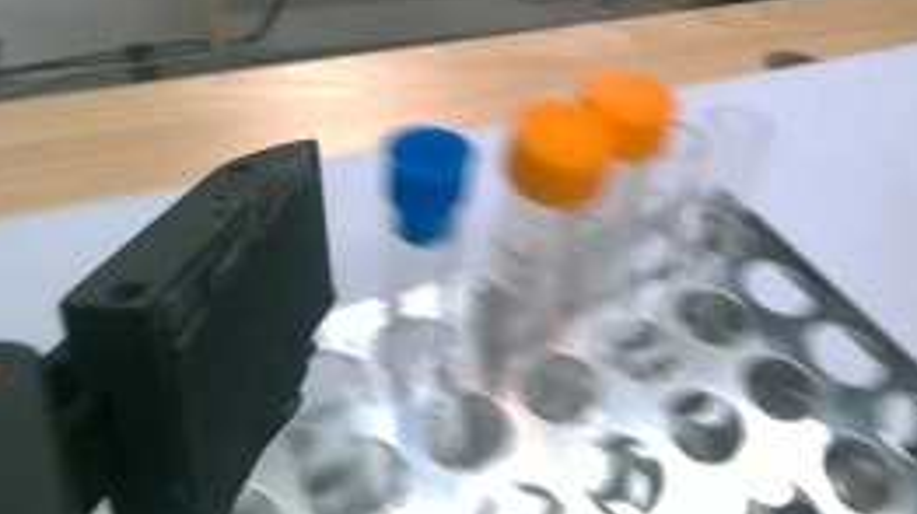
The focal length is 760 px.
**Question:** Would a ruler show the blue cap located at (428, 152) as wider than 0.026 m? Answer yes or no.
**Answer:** no

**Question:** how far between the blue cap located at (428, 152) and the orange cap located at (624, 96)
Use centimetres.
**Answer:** 4 cm

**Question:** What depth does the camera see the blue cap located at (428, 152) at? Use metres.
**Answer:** 0.14 m

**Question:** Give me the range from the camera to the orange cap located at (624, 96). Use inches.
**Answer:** 6 in

